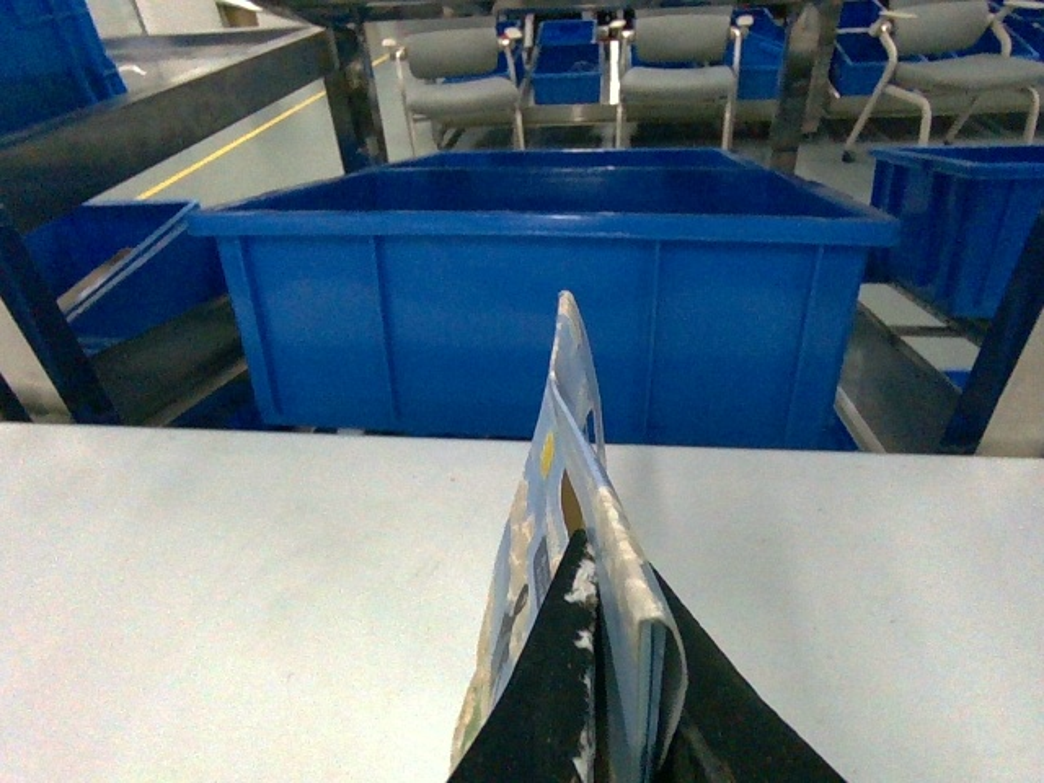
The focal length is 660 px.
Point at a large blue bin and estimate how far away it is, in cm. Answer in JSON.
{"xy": [393, 289], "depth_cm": 45.8}
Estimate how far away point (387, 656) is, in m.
0.304
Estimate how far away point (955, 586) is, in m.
0.319
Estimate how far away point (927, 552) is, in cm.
33.6
